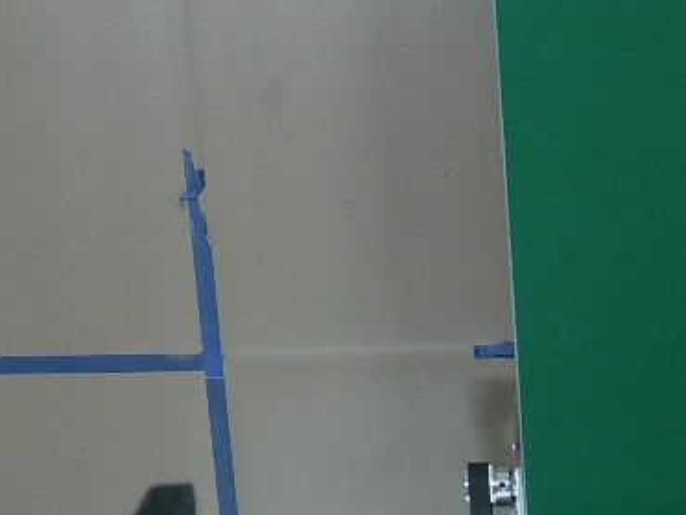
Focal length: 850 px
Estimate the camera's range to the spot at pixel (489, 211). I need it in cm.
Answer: Approximately 41.7cm
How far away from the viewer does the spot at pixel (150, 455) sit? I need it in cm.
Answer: Approximately 48.0cm
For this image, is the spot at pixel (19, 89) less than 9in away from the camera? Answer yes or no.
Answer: No
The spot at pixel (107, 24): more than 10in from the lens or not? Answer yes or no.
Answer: Yes
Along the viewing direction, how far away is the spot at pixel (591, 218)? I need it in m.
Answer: Approximately 0.339m
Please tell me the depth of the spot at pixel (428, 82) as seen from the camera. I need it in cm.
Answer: Approximately 40.9cm
